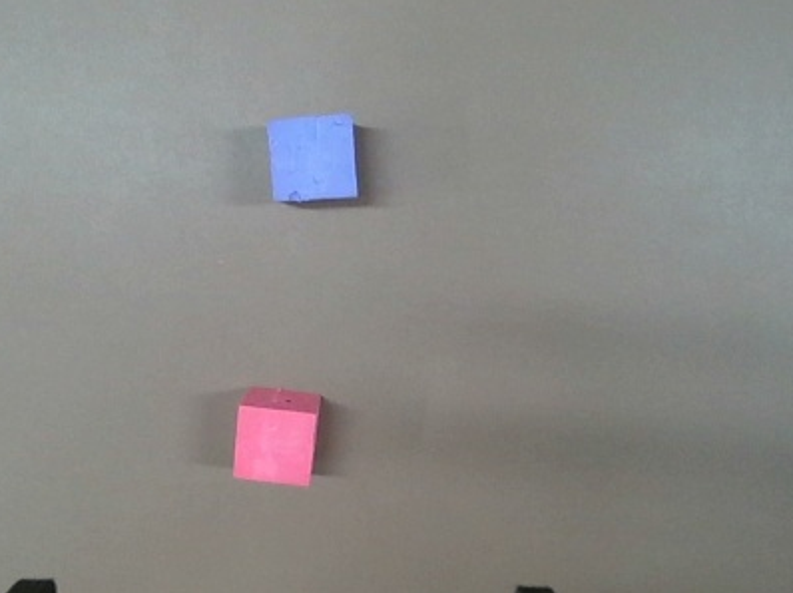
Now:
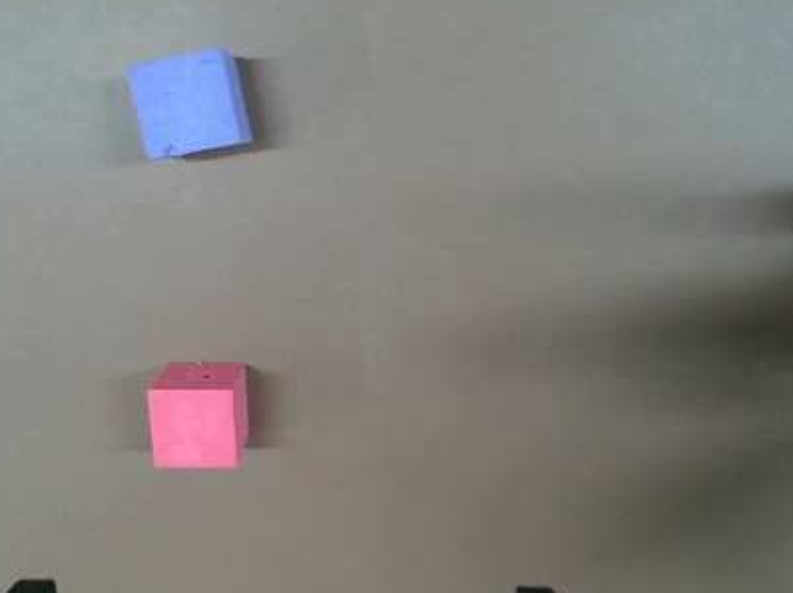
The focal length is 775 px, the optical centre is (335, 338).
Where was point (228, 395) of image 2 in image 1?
[310, 418]
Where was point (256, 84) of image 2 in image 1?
[366, 150]
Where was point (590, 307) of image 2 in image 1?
[635, 378]
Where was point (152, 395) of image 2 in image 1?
[242, 410]
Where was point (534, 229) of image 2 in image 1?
[593, 303]
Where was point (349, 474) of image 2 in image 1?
[401, 508]
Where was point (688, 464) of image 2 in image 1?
[709, 531]
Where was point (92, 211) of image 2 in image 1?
[204, 242]
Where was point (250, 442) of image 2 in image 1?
[314, 468]
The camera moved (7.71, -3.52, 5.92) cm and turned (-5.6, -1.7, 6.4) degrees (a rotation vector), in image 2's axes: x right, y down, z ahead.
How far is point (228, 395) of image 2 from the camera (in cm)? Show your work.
Match in image 1: (310, 418)
Lens distortion: small
With the camera's turn undone = (310, 418) rotated by (5.6, 1.7, -6.4) degrees = (338, 343)
Parallax in x = 338 - 228 = 110 px
Pixels from centre = 338 - 335 = 3 px
Depth = (focal length × move right - pixels from centre × move ahead) / parallax = (775 × 7.71 - 3 × 5.92) / 110 = (5975.25 - 17.76) / 110 = 5957.49 / 110 = 54.2 cm
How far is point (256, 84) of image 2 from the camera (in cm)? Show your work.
Match in image 1: (366, 150)
Lens distortion: small
With the camera's turn undone = (366, 150) rotated by (5.6, 1.7, -6.4) degrees = (364, 64)
Parallax in x = 364 - 256 = 108 px
Pixels from centre = 364 - 335 = 29 px
Depth = (focal length × move right - pixels from centre × move ahead) / parallax = (775 × 7.71 - 29 × 5.92) / 108 = (5975.25 - 171.68) / 108 = 5803.57 / 108 = 53.7 cm
